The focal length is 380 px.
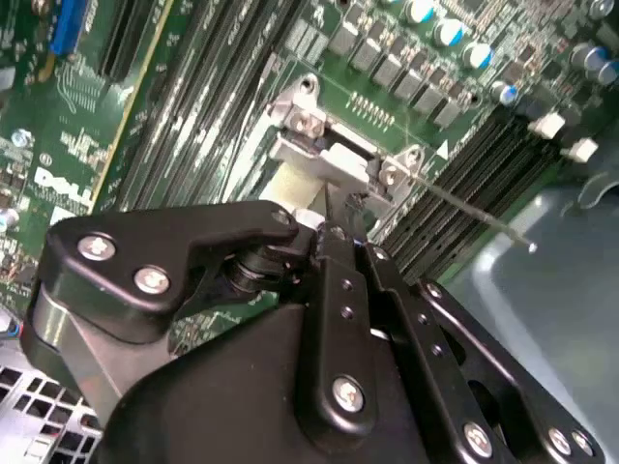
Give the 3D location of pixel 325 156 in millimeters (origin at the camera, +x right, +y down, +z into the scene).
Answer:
(7, -31, 161)

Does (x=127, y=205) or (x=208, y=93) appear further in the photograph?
(x=127, y=205)

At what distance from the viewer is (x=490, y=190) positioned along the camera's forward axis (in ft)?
0.60

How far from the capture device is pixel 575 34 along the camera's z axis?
0.484 ft

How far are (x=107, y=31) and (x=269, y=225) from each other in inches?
4.33

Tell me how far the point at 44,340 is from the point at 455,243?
17.8cm

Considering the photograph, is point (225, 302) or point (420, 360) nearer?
point (420, 360)

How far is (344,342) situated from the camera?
73 mm

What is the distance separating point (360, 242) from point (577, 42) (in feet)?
0.39

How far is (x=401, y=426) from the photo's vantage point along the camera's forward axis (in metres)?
0.07

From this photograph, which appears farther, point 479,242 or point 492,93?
point 479,242

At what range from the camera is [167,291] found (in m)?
0.07

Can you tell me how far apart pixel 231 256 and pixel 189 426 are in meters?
0.06

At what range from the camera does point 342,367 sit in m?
0.07

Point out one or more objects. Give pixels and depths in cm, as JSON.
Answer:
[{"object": "thin steel locking lever", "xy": [467, 206], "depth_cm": 18.6}]

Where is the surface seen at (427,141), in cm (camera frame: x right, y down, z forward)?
(5.3, -3.9, 16.9)

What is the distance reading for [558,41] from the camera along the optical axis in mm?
149

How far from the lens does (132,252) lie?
0.07 meters
